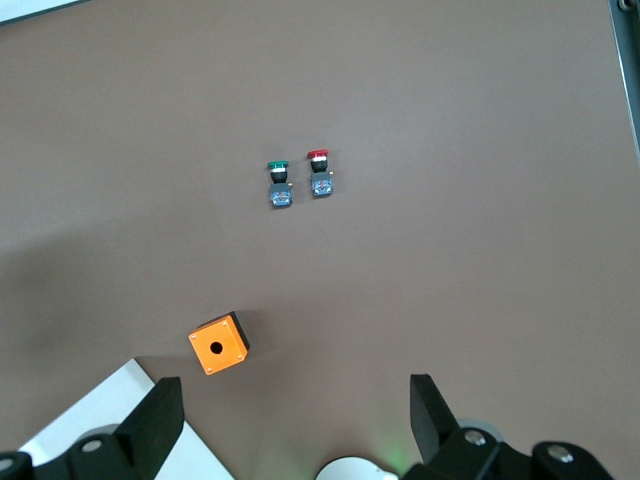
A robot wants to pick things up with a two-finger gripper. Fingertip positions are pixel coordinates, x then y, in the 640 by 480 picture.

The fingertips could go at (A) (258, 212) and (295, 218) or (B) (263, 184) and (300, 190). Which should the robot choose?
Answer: B

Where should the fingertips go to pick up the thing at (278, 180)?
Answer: [[277, 208], [278, 158]]

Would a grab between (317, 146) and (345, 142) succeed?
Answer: No

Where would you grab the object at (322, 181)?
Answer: [[306, 174], [334, 171]]

